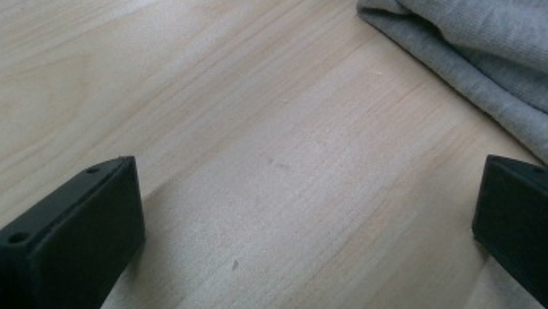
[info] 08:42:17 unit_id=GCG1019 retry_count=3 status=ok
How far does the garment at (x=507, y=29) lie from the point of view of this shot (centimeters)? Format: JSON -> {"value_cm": 9.8}
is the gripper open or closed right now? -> it's open, with a wide gap between the two jaws.
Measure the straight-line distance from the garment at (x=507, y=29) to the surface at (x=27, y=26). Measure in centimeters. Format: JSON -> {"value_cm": 16.8}
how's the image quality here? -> it's a bit soft and grainy, but the scene is easy enough to make out.
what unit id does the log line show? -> GCG1019
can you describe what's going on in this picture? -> a light wood-grain surface fills most of the view, with a folded piece of grey fabric in the top right corner. two dark gripper fingers poke in from the lower left and right edges, and there's nothing between them but the bare surface.
